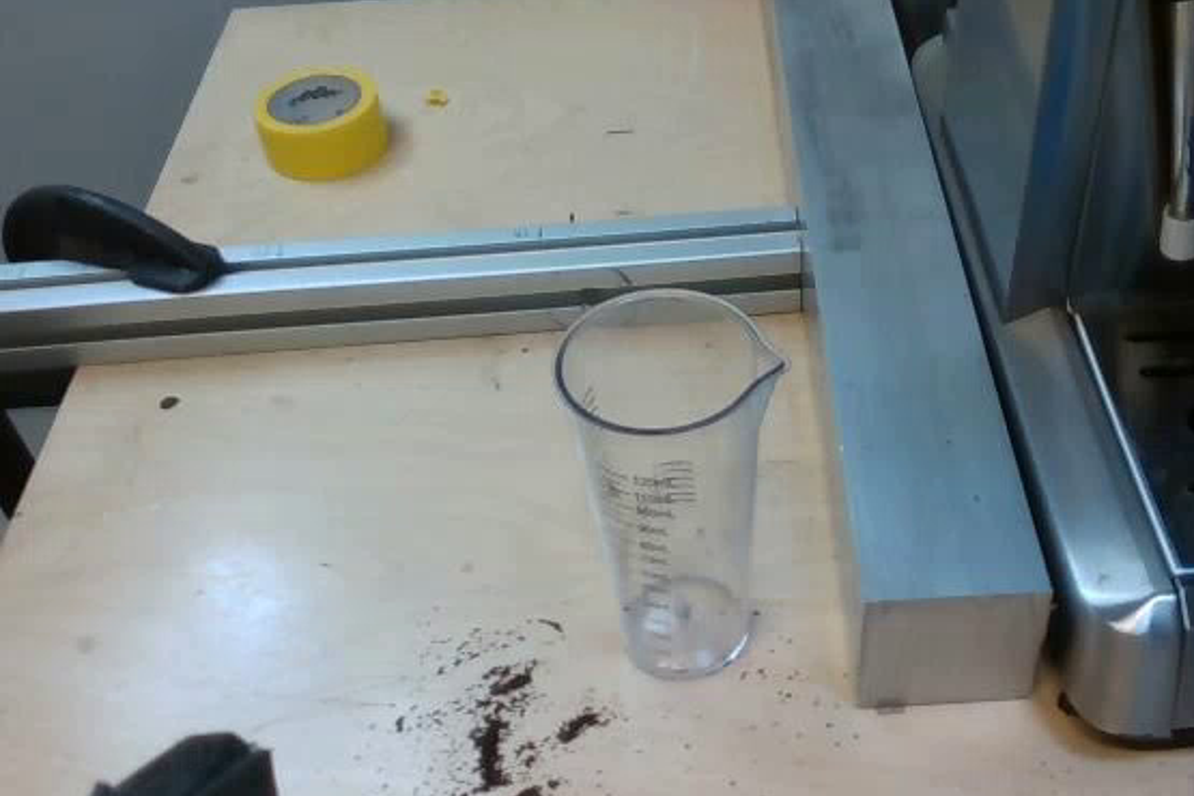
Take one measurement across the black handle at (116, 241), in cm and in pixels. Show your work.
Real size ≈ 2.7 cm
Endpoints: (111, 270), (124, 203)
Size in pixels = sqrt((124 - 111)^2 + (270 - 203)^2) = 68 px
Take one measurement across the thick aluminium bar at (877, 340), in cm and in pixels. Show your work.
Real size ≈ 5.3 cm
Endpoints: (815, 348), (980, 328)
Size in pixels = sqrt((980 - 815)^2 + (348 - 328)^2) = 166 px
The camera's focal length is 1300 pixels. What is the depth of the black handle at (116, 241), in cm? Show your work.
Depth = focal length * real size / size in pixels = 1300 * 2.7 / 68 = 51.6 cm
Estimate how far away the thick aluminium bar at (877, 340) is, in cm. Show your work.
Depth = focal length * real size / size in pixels = 1300 * 5.3 / 166 = 41.5 cm
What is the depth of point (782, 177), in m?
0.565
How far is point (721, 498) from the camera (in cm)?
33.5
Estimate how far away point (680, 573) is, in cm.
35.4
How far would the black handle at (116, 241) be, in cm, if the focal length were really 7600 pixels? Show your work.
Depth = focal length * real size / size in pixels = 7600 * 2.7 / 68 = 301.8 cm
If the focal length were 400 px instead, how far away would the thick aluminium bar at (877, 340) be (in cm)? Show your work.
Depth = focal length * real size / size in pixels = 400 * 5.3 / 166 = 12.8 cm
